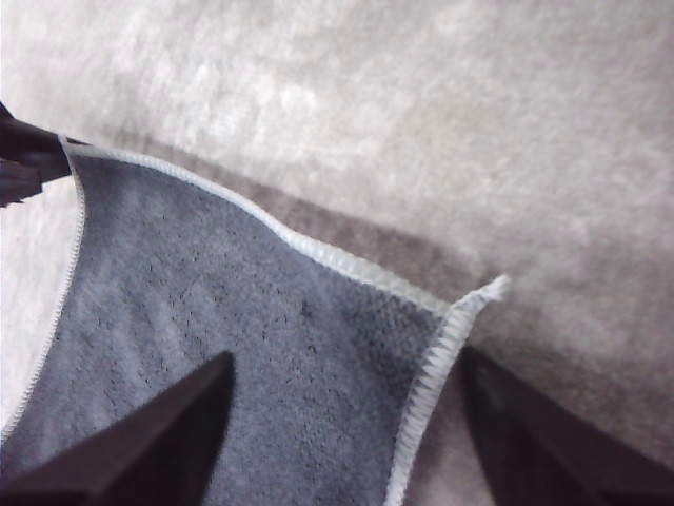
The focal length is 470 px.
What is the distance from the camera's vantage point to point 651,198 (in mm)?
108

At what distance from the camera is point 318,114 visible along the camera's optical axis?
183 millimetres

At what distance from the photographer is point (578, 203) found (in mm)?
117

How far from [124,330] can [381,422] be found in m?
0.160

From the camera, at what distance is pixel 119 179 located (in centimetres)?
25.6

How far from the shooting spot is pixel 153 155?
26.0cm

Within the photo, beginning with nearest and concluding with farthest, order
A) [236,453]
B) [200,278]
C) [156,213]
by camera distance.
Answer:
[236,453] < [200,278] < [156,213]

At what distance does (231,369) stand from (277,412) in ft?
0.174

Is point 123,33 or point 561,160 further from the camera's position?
point 123,33

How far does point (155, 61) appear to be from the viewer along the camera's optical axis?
281 millimetres

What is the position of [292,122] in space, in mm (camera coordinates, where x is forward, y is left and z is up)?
(192, 22, 52)

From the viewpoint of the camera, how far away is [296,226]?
0.587 ft

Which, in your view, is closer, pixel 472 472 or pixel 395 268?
pixel 472 472

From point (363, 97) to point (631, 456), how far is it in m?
0.134

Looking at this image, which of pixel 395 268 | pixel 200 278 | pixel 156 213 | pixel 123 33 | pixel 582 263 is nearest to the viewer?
pixel 582 263

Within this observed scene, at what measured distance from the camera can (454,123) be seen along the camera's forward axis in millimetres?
144

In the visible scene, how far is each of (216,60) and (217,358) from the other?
173 millimetres

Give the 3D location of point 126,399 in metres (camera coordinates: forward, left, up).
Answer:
(0.228, 0.104, -0.070)

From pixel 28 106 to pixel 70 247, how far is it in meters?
0.201

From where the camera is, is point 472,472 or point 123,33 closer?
point 472,472

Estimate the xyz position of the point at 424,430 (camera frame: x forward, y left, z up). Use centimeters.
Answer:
(12.8, -2.1, -4.8)

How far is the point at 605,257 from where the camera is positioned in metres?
0.112

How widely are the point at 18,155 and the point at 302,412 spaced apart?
0.196 m
